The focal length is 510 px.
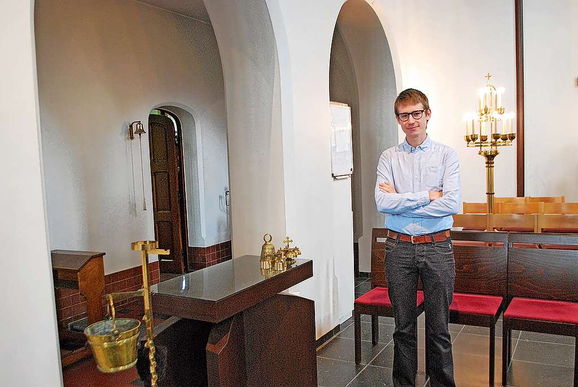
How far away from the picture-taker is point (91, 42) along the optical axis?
17.7 feet

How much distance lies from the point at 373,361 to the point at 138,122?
374 centimetres

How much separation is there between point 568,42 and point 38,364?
304 inches

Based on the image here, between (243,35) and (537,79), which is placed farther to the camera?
(537,79)

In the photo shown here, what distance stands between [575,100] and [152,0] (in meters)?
5.87

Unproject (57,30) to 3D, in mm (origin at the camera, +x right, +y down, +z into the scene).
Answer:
(-2269, -1596, 5027)

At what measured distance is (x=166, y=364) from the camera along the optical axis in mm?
1927

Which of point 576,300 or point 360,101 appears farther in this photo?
point 360,101

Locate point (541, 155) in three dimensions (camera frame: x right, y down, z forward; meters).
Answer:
(3.69, -0.55, 7.49)

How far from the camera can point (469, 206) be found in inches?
241

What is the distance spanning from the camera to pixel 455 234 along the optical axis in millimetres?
3752

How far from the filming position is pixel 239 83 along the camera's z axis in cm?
385

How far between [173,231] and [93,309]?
3382mm

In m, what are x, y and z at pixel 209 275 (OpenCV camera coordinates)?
(-0.36, 0.37, 2.31)

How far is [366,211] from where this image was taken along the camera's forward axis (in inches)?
254

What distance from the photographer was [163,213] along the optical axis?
295 inches

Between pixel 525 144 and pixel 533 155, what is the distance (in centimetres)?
19

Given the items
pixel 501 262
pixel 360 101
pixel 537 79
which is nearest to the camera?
pixel 501 262

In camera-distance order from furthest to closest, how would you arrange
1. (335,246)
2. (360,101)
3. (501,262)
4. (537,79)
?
(537,79), (360,101), (335,246), (501,262)

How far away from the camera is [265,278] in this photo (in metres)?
2.18

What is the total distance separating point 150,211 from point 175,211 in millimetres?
1290

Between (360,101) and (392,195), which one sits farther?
(360,101)

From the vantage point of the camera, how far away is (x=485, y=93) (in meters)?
5.96
